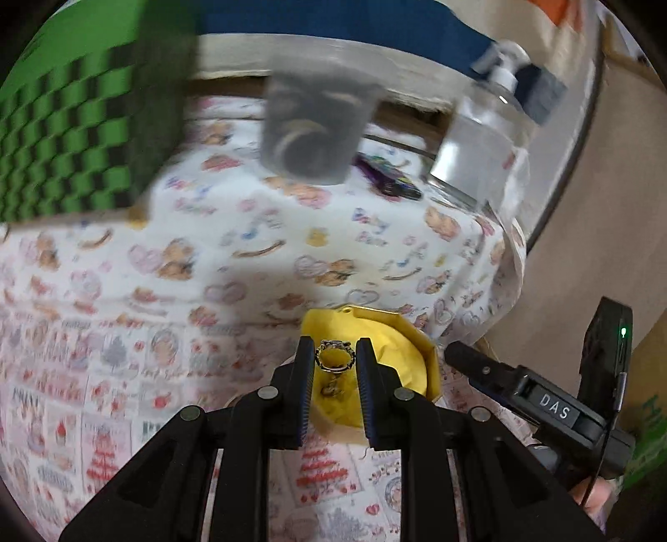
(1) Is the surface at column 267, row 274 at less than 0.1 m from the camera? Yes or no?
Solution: No.
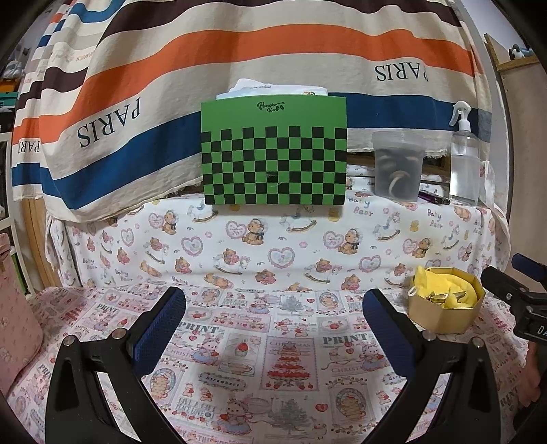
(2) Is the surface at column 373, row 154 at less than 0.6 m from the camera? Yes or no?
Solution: Yes.
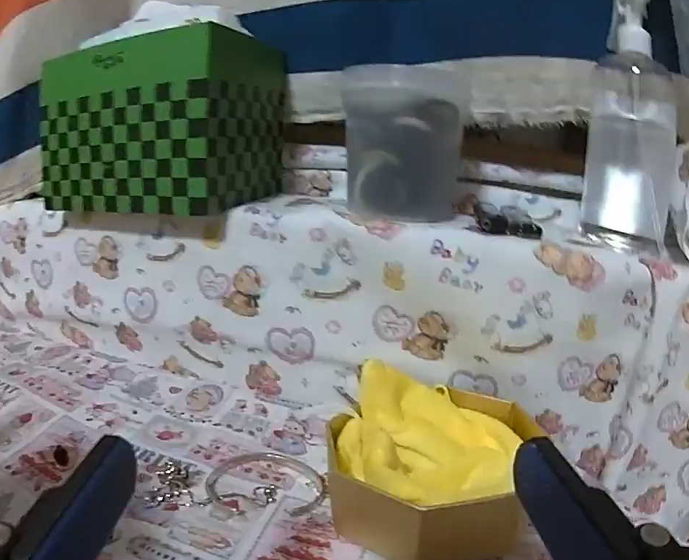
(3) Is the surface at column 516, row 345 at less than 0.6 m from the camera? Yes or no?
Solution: Yes.
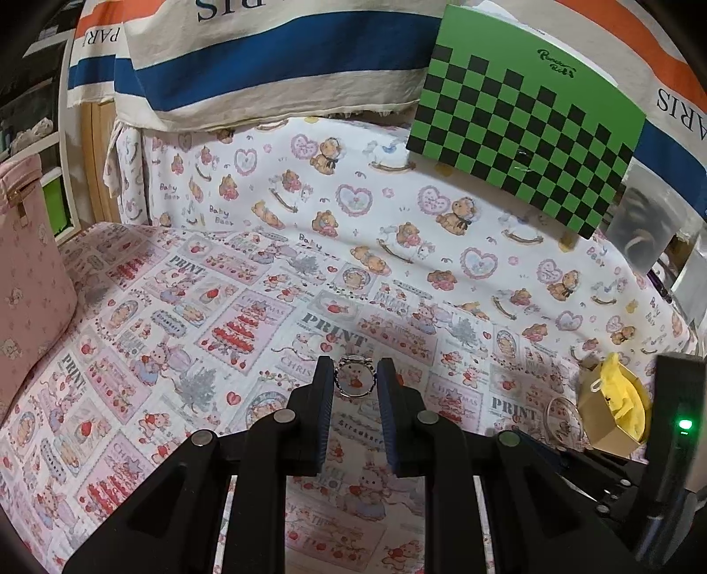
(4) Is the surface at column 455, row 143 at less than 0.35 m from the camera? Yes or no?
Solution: Yes.
